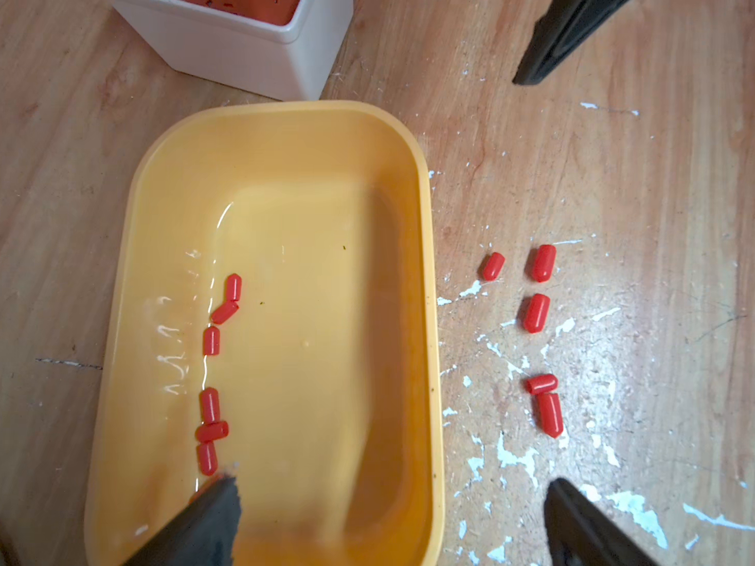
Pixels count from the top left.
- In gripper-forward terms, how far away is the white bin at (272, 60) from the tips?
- About 8.3 inches.
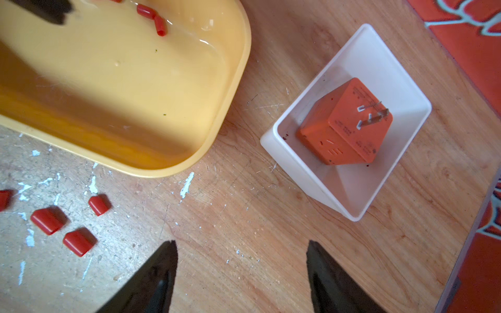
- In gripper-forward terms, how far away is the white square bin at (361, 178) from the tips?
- About 3.5 inches.
